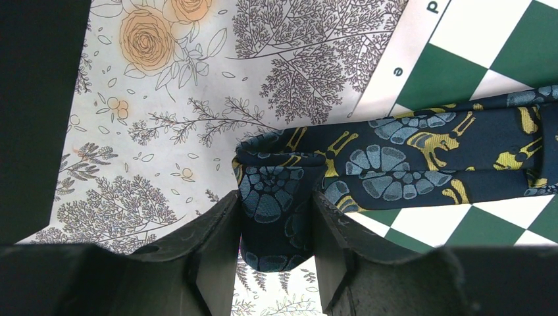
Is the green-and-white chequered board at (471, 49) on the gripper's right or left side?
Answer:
right
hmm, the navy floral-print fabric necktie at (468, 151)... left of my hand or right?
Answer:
right
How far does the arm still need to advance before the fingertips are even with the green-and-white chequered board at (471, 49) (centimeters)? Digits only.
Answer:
6.6
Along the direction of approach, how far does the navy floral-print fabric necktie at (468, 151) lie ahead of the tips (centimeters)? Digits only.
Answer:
2.5
